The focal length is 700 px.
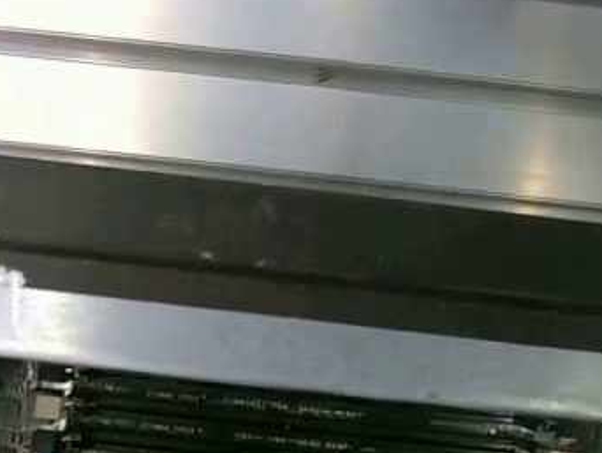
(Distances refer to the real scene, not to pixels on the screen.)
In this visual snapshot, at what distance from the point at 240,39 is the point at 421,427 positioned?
0.472 feet

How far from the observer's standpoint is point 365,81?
0.835 ft

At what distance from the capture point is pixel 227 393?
0.21m

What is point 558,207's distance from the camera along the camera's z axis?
252mm

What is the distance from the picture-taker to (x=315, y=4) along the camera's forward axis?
0.25m

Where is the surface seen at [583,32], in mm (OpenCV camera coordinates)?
(100, -68, 259)

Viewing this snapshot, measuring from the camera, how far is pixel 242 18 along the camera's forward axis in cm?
25.0

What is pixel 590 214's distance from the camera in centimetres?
25.2

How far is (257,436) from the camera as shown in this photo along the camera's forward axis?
206mm

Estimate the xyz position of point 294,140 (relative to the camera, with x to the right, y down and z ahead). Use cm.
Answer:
(-0.2, -3.0, 24.8)

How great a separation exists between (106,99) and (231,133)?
0.148ft

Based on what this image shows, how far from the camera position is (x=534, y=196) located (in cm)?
25.1

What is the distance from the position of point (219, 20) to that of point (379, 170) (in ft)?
0.25

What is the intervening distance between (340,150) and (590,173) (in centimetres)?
8.9

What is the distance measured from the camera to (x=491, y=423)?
0.689ft

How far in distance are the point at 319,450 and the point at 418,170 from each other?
0.10 meters

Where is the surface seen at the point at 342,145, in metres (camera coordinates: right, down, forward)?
(0.014, -0.028, 0.250)

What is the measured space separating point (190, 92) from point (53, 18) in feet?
0.18
